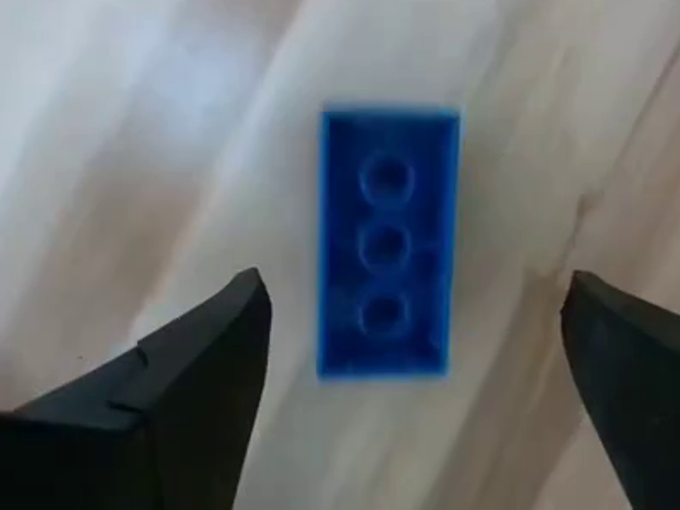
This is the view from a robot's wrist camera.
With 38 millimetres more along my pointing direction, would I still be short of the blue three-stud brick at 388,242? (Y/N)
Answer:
N
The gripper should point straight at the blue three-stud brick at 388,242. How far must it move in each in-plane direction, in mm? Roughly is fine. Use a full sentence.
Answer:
To point right at the blue three-stud brick at 388,242, I need to shift 4 millimetres left and 2 millimetres up.
